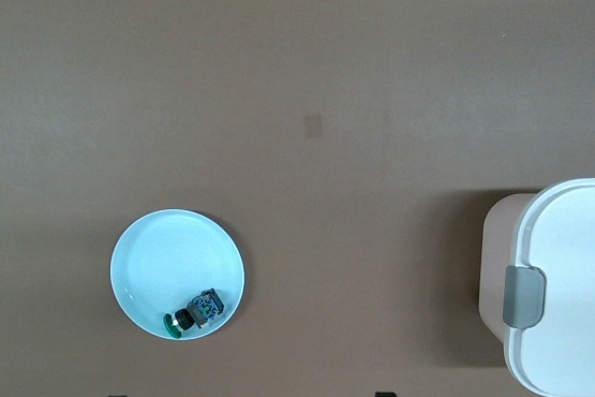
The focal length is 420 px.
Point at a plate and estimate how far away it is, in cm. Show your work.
Position in the image: (174, 255)
Edge pixels: (110, 274), (243, 274)
Size in the image = 243 - 110 = 133 px
Actual size ≈ 18.2 cm
Distance from the camera = focal length · actual size / size in the image = 420 · 18.2 / 133 = 57.5 cm
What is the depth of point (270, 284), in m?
0.584
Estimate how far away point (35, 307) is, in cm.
60.0
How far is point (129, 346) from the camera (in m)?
0.607
